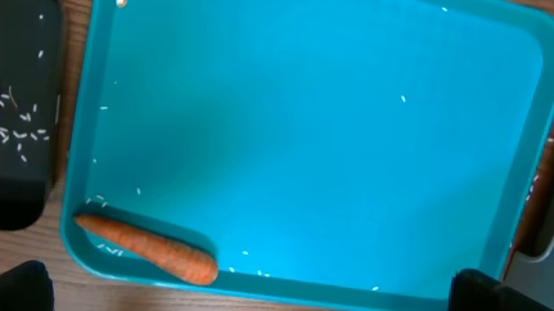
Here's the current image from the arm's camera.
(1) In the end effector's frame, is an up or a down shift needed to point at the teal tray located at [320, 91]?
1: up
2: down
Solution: 2
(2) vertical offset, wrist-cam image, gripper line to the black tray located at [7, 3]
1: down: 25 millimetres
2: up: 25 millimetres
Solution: 2
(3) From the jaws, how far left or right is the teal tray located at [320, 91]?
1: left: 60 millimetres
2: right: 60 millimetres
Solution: 2
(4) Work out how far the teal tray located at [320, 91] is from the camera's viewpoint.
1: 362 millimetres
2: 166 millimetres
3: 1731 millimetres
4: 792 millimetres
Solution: 1
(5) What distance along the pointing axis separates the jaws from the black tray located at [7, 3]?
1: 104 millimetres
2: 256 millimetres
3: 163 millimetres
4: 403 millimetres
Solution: 2
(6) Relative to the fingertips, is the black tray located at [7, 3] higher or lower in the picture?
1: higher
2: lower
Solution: 1
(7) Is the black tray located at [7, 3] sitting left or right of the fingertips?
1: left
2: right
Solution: 1
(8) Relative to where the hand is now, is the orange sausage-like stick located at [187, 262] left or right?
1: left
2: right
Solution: 1
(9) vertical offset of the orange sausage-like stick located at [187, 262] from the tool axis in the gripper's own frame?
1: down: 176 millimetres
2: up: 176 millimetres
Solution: 1
